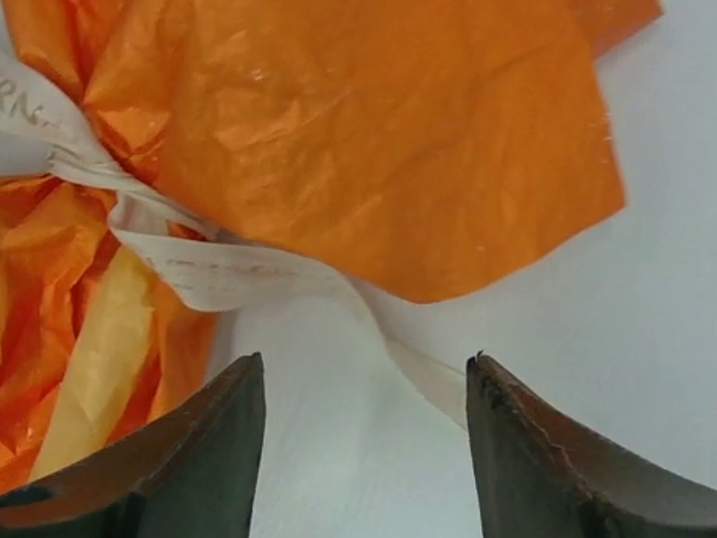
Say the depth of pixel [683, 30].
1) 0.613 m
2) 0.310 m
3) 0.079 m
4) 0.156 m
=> 2
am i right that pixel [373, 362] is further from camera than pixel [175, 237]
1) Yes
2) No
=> 1
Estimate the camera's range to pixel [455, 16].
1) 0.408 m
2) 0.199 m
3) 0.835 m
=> 2
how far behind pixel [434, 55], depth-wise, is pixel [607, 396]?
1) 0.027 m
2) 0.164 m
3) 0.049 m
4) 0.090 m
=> 4
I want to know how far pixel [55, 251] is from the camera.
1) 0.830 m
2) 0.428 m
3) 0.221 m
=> 3
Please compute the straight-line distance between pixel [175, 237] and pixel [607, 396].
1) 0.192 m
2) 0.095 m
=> 1
